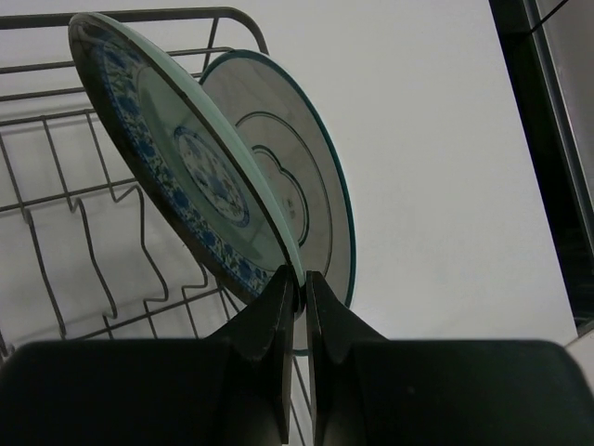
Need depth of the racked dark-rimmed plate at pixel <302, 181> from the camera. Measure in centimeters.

About 20.7 cm.

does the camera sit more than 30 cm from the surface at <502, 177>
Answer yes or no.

Yes.

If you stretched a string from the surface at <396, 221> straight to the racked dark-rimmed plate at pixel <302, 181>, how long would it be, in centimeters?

About 23.5 cm.

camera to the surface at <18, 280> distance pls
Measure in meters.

About 0.281 m.

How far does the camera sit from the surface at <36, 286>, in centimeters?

About 28.4 cm.

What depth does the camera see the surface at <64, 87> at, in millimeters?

About 303 mm.

